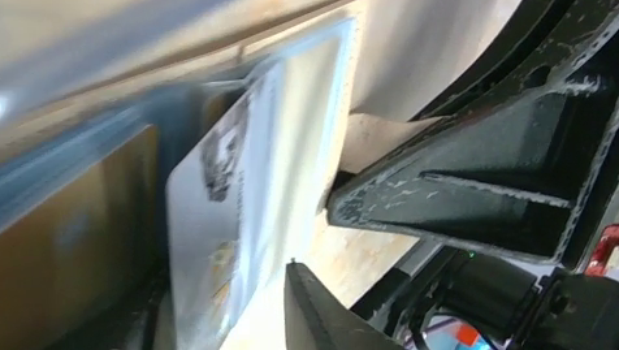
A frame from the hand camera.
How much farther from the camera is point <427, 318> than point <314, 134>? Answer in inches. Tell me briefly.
Close to 10.9 inches.

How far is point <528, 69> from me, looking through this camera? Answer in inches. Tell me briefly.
7.5 inches, roughly.

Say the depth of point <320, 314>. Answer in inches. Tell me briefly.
4.1 inches.

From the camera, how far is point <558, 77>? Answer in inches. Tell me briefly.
Close to 7.1 inches.

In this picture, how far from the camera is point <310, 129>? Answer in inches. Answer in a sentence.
Its depth is about 7.0 inches.

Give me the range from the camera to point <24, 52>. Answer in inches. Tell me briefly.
3.5 inches from the camera.

